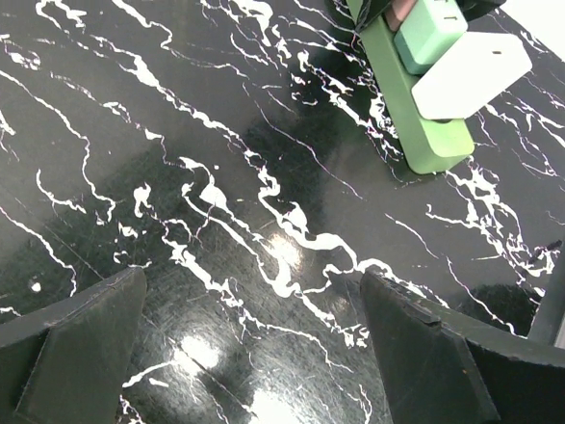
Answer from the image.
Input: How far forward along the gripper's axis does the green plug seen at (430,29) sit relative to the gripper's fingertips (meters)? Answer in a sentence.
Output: Measured along the approach axis, the fingertips are short of the green plug seen at (430,29) by 0.212 m.
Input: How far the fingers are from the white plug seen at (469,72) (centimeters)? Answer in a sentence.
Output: The white plug seen at (469,72) is located 21.0 cm from the end effector's fingertips.
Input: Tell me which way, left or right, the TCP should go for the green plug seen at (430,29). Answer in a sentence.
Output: The side of the gripper that the green plug seen at (430,29) is on is the right.
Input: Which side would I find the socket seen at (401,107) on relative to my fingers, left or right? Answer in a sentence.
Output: Compared with the jaws, the socket seen at (401,107) is off to the right.
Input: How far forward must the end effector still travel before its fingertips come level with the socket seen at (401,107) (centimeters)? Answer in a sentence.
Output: For the fingertips to be even with the socket seen at (401,107), the arm must advance 19.7 cm.
